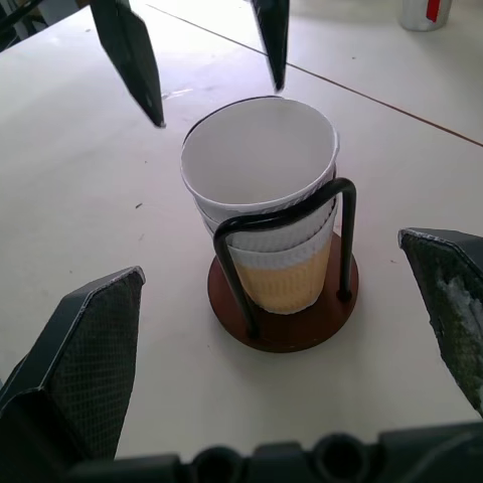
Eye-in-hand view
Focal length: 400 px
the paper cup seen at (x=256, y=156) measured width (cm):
7.0
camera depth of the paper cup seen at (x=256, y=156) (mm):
197
